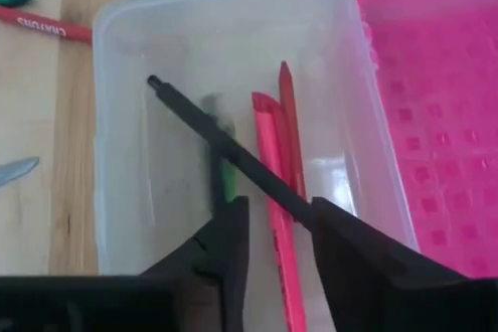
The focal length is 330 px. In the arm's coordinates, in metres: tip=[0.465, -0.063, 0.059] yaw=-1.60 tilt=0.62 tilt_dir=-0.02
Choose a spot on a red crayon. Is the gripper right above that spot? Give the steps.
Red crayon: at (38, 26)
Spot straight below the gripper: (271, 220)
Offset right in the picture ≈ -0.140 m
Offset up in the picture ≈ 0.116 m
Picture right, in the arm's axes = (cos(yaw), sin(yaw)) = (cos(-1.60), sin(-1.60)) = (-0.029, -1.000)
Picture up, in the arm's axes = (-sin(yaw), cos(yaw)) = (1.000, -0.029)
Move = offset right * picture right + offset up * picture up = -0.140 * (-0.029, -1.000) + 0.116 * (1.000, -0.029) = (0.120, 0.137) m
Goal = tip + move = (0.465, -0.063) + (0.120, 0.137) = (0.585, 0.074) m
Length of the move = sqrt(0.120^2 + 0.137^2) = 0.182 m
Lined up (within 0.02 m)? 0.182 >= 0.02, so no
